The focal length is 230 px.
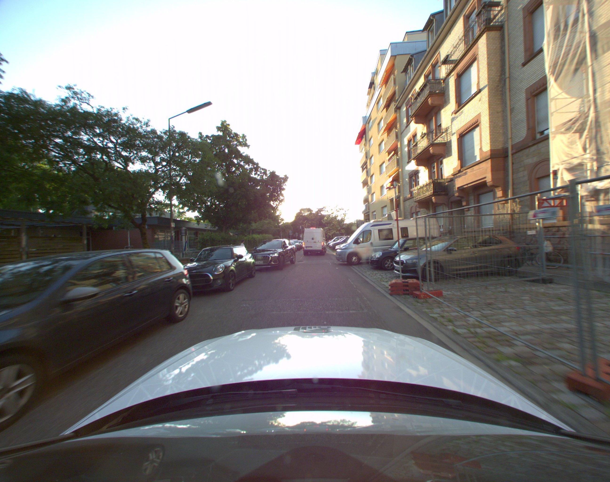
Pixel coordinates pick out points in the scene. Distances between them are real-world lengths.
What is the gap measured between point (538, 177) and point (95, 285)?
1394cm

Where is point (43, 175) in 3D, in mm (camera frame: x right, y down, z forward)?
(-10556, -2515, 9067)

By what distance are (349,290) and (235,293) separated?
3.27 metres

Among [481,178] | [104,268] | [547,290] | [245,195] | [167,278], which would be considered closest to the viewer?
[167,278]

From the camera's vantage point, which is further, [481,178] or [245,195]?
[245,195]

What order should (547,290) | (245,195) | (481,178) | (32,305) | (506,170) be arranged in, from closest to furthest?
(32,305) → (547,290) → (506,170) → (481,178) → (245,195)

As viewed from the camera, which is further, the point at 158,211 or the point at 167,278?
the point at 158,211

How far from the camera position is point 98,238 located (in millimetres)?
20750

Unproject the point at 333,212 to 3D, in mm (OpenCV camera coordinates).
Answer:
(7971, -8733, 74006)

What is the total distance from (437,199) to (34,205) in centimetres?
2059

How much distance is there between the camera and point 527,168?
9.57 m

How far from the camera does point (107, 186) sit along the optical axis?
7.60 meters

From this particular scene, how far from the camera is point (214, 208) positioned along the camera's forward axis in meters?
24.5

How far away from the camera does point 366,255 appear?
13006mm

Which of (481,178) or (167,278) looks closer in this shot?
(167,278)

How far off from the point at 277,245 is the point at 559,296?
1110 cm

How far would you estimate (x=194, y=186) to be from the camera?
39.4 feet

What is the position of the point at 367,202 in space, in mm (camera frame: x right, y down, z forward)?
(10519, -6674, 40961)

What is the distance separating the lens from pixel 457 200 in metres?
15.1

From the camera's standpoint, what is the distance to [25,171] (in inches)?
342

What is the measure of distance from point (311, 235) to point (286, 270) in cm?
1033

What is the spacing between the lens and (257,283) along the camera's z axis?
26.7 feet

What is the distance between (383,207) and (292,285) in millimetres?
25716
